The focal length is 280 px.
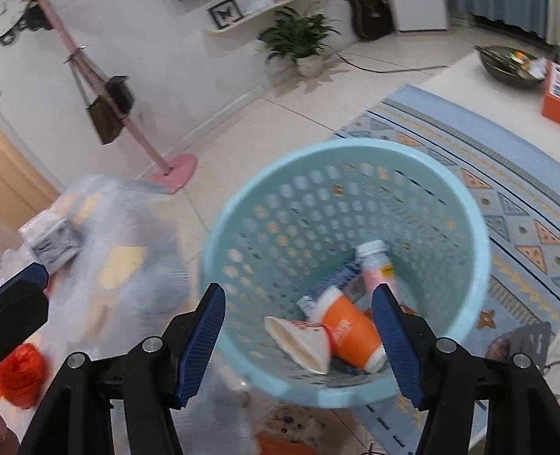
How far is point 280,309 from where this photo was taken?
0.365 m

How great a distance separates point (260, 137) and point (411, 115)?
40.42 inches

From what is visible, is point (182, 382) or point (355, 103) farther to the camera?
point (355, 103)

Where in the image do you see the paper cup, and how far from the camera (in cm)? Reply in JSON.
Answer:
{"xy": [301, 343], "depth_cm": 29.2}

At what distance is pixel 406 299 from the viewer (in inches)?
15.69

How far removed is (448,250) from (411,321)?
20.7 centimetres

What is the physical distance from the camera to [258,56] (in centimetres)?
166.9

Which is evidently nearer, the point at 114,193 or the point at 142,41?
the point at 114,193

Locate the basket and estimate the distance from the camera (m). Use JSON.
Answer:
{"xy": [251, 217], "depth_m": 0.323}

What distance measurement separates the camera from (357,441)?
0.504 m

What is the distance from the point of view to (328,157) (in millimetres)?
308

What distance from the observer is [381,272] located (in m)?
0.366

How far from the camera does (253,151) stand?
4.854 feet

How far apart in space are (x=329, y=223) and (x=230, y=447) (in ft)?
0.996

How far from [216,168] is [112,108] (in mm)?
694

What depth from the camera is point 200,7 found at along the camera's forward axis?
1.275m

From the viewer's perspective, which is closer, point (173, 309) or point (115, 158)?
point (173, 309)

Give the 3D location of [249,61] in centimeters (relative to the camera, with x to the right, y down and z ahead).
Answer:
(-22.7, -112.4, 166.6)

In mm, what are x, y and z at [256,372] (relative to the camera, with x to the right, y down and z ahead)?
(-20, 110, 192)
